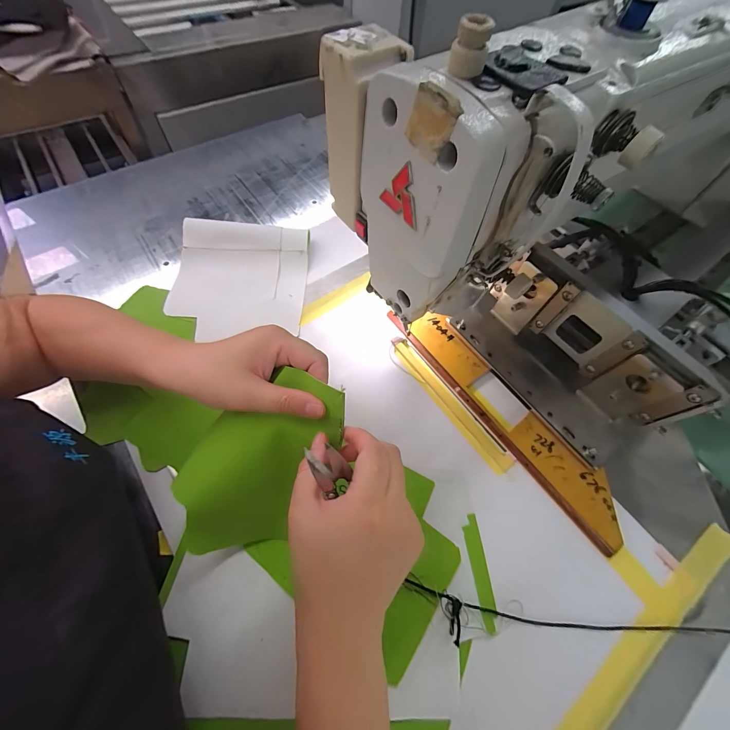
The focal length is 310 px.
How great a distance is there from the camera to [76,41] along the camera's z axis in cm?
66.3

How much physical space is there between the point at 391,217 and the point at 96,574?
313 mm

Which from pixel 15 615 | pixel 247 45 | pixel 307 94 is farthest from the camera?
pixel 307 94

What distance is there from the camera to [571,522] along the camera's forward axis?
0.31m

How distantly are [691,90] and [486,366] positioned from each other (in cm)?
26.7

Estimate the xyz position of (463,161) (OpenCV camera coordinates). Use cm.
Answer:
(5.3, -10.9, 16.7)

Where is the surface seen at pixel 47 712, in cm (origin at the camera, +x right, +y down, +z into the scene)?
(-15.9, 17.4, 15.7)

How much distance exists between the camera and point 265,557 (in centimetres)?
28.3

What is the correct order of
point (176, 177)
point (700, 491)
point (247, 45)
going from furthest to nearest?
point (247, 45) > point (176, 177) > point (700, 491)

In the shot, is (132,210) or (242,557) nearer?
(242,557)

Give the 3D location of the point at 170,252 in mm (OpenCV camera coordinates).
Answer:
(-280, -162, 452)

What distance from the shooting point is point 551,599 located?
28.0 centimetres

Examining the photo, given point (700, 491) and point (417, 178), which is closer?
point (417, 178)

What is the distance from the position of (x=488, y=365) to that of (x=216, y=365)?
29.4 cm

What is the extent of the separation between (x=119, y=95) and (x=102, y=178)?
1.494ft

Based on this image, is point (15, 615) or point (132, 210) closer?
point (15, 615)

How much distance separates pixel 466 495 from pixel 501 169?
0.28 meters

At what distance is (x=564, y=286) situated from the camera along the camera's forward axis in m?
0.31

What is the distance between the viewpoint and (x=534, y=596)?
0.28 metres

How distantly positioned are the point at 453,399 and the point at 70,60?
1.07m

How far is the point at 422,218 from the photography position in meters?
0.20

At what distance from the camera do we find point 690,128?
0.28 meters

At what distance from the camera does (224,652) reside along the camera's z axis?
253mm
